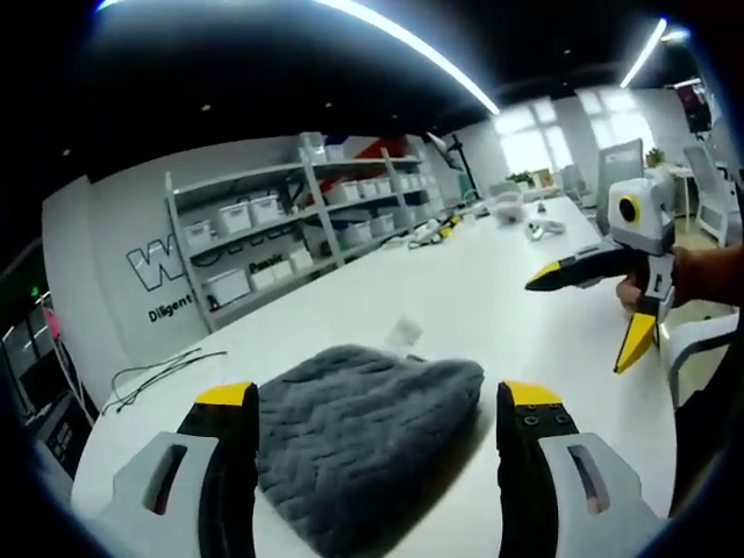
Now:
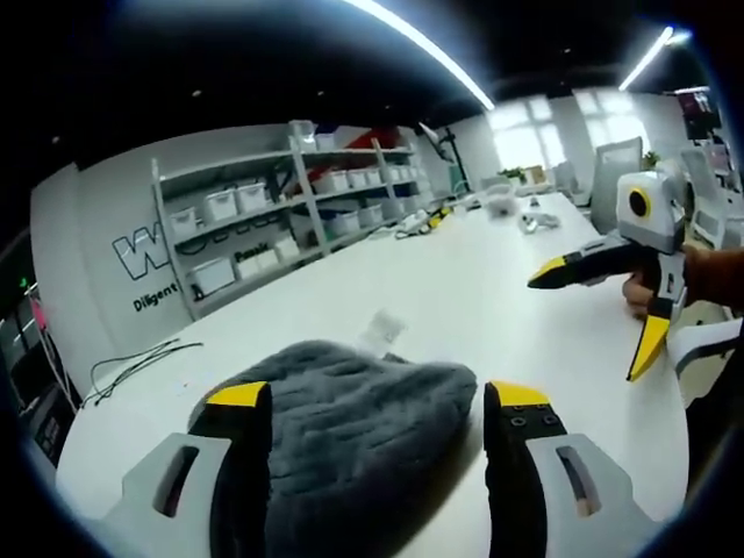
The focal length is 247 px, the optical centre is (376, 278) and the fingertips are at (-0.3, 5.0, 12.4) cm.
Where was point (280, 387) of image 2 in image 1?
[318, 385]
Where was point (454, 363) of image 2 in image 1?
[464, 359]
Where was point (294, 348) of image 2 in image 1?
[329, 351]
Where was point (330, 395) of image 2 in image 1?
[364, 389]
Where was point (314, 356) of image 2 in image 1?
[347, 358]
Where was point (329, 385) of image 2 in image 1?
[361, 381]
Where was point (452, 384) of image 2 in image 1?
[463, 375]
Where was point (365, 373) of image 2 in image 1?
[391, 370]
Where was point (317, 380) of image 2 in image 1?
[351, 378]
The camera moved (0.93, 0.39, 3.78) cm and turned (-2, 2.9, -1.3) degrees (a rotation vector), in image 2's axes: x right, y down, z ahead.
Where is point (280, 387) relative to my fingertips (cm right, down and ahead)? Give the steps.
Match in image 1: (318, 385)
Lens distortion: too large to triangulate
Estimated depth ≈ 16.4 cm
Right of the camera ≈ -7.3 cm
Down from the camera ≈ 8.3 cm
Offset = (right, down, depth) − fingertips = (-7.3, 8.3, 16.4) − (-0.3, 5.0, 12.4) = (-7.0, 3.3, 4.0) cm
Would the fingertips close on that exact spot? no
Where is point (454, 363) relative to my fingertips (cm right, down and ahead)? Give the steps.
Match in image 1: (464, 359)
Lens distortion: too large to triangulate
Estimated depth ≈ 15.4 cm
Right of the camera ≈ 5.2 cm
Down from the camera ≈ 5.8 cm
Offset = (right, down, depth) − fingertips = (5.2, 5.8, 15.4) − (-0.3, 5.0, 12.4) = (5.5, 0.8, 3.0) cm
Would the fingertips close on that exact spot? no
